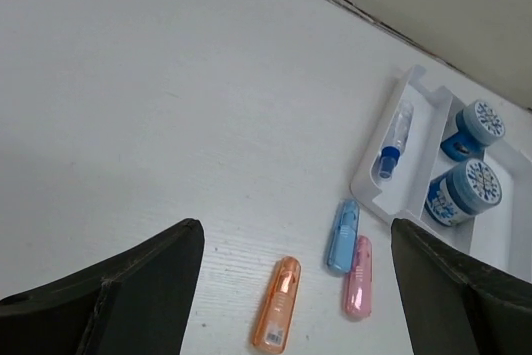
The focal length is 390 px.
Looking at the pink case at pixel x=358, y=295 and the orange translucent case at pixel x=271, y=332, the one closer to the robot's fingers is the orange translucent case.
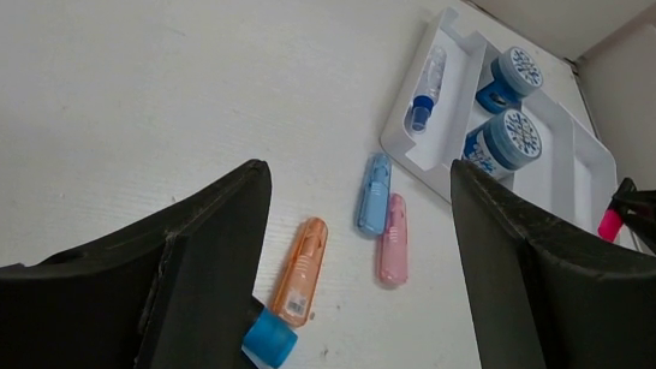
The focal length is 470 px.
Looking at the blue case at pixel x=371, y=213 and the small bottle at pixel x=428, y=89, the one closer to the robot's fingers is the blue case.
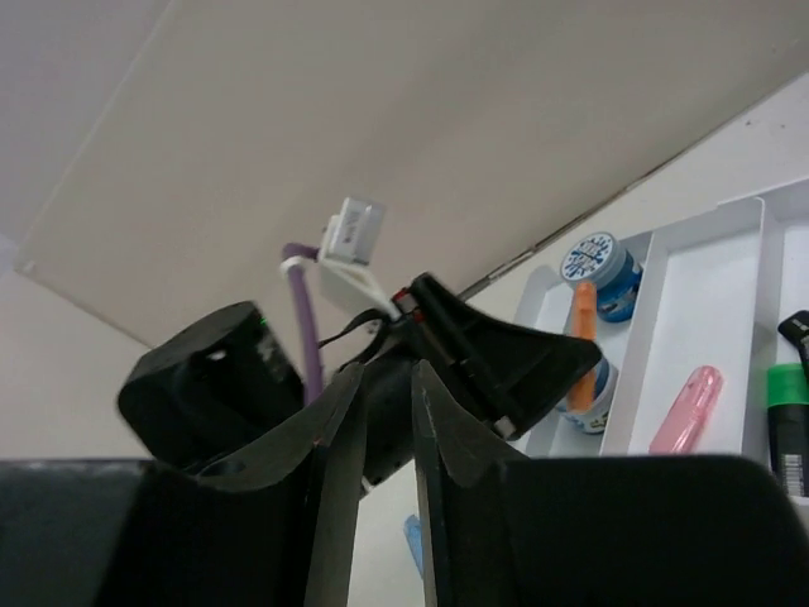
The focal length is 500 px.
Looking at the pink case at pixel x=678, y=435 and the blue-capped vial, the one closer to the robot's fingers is the pink case.
